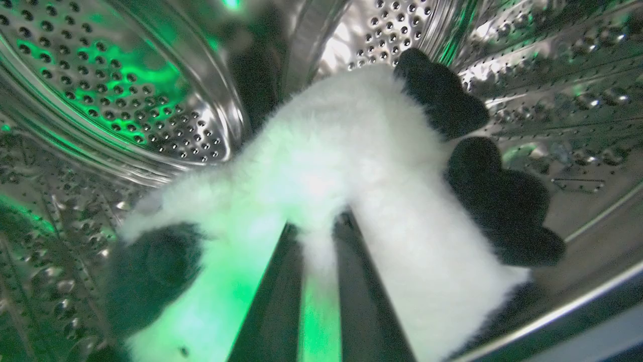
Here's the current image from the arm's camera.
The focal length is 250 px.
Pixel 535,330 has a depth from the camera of 103 millimeters.
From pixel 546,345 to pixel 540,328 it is 7 millimeters.
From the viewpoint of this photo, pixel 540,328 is 102 millimeters away.
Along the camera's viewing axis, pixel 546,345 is 98 millimeters out.
